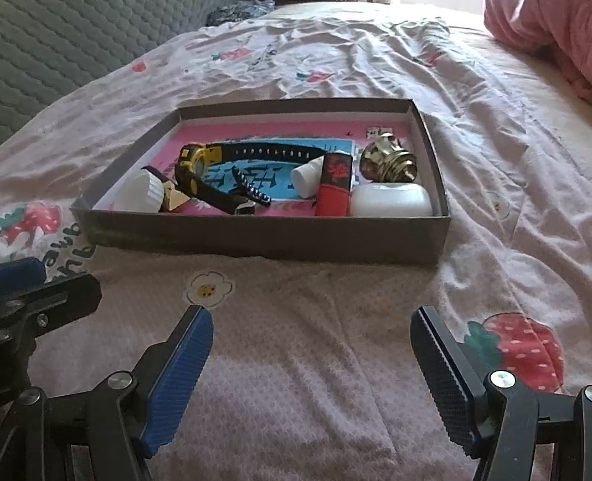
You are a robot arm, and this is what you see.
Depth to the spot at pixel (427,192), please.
approx. 0.236 m

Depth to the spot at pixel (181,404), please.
approx. 0.085 m

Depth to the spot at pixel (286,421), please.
approx. 0.154 m

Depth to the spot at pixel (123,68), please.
approx. 0.723 m

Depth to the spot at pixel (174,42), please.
approx. 0.826 m

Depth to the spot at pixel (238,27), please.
approx. 0.930 m

